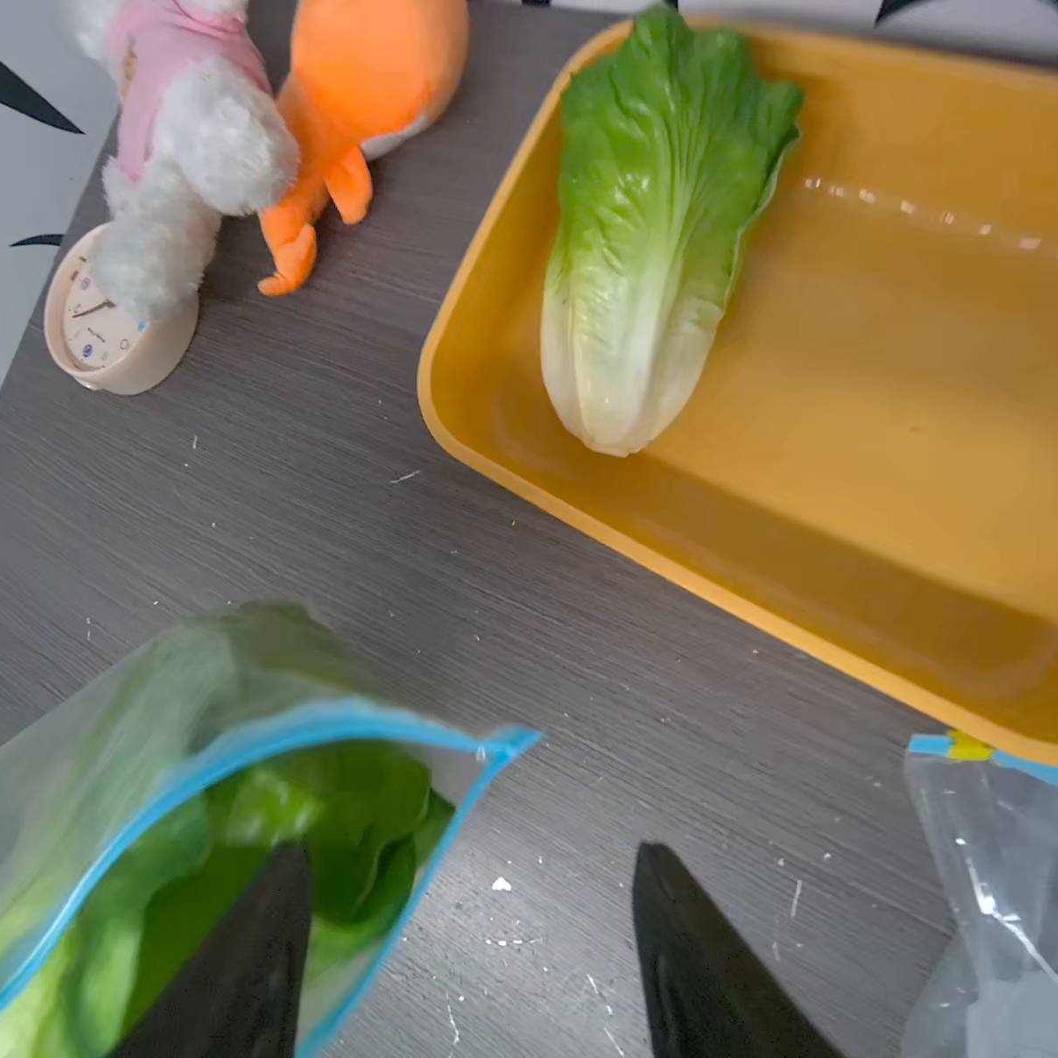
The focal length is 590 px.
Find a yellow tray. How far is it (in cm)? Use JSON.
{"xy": [956, 459], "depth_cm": 29.3}
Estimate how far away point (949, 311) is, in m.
0.302
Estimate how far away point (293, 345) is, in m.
0.445
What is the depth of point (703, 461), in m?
0.333
